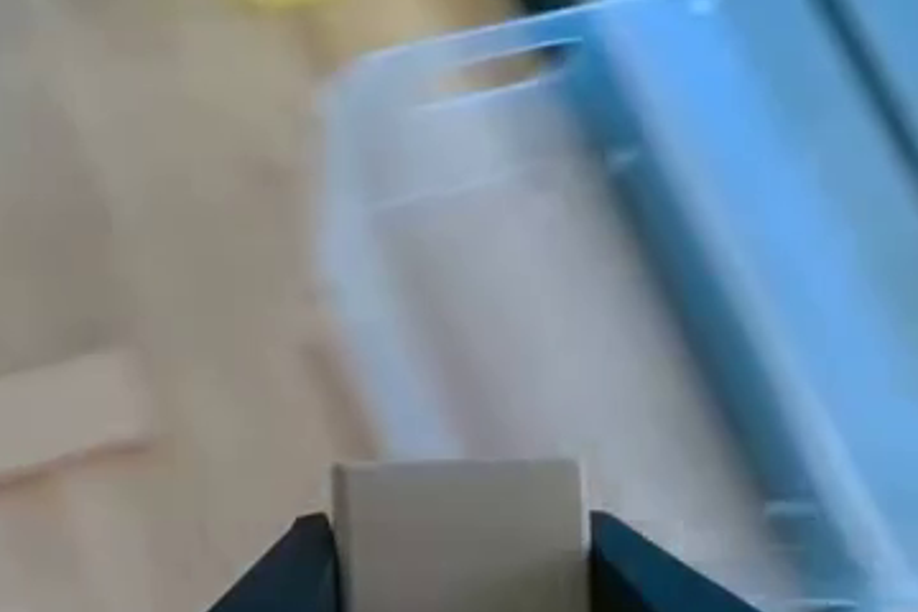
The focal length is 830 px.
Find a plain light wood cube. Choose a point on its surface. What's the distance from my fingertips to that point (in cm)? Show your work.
Where the fingertips would meet: pixel (449, 550), depth: about 10.9 cm
Plain light wood cube: pixel (462, 534), depth: about 9.2 cm
Forward = object depth - fingertip depth = 9.2 - 10.9 = -1.7 cm
Right of the fingertips: about 0.0 cm
Down from the fingertips: about -0.5 cm
Straight-line distance = sqrt(forward^2 + right^2 + down^2) = sqrt((-1.7)^2 + 0.0^2 + (-0.5)^2) = 1.8 cm
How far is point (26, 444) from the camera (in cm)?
24.8
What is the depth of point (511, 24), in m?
0.349
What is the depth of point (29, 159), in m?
0.285
